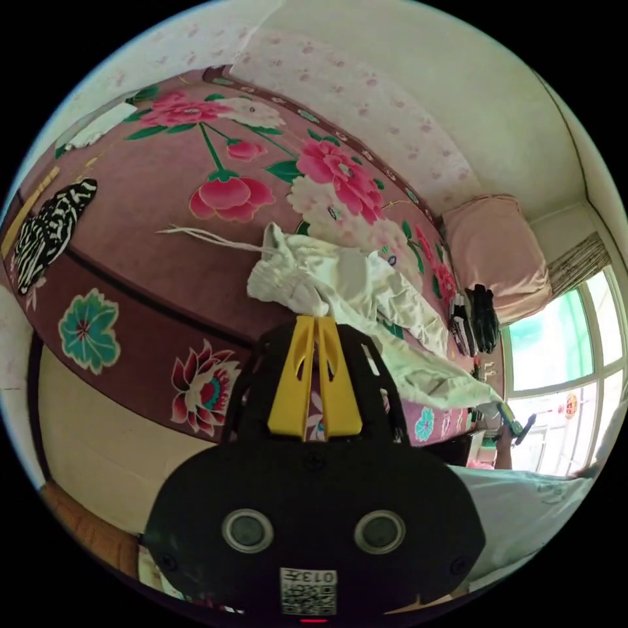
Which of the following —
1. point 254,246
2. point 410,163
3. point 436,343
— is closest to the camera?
point 254,246

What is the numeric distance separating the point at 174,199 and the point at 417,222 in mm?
1355

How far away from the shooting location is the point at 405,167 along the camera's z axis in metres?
1.144

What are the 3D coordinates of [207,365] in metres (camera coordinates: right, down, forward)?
(-0.194, 0.083, 0.281)

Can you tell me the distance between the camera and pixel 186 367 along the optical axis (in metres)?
0.260

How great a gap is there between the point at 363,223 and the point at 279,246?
1.487 ft

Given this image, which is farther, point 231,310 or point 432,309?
point 432,309

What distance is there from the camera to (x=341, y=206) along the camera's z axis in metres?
0.622

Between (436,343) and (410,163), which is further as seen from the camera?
(410,163)

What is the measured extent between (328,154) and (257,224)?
0.724 metres

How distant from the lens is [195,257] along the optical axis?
309 millimetres

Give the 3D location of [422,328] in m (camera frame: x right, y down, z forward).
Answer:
(0.418, 0.041, 0.671)

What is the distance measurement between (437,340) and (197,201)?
1020 mm

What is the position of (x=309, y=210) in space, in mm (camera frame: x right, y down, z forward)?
(-30, -336, 521)

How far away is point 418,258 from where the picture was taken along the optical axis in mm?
885

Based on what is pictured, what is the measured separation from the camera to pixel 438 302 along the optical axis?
89.8cm

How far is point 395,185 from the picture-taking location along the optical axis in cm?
108.5

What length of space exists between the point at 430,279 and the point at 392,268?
46.7 centimetres

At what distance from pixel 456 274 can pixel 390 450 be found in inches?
65.99

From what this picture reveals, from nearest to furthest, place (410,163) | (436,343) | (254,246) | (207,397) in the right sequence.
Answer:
(207,397)
(254,246)
(436,343)
(410,163)

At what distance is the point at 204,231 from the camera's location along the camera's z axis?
0.327 meters

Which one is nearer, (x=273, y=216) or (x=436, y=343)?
(x=273, y=216)

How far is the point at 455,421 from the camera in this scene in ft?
2.615
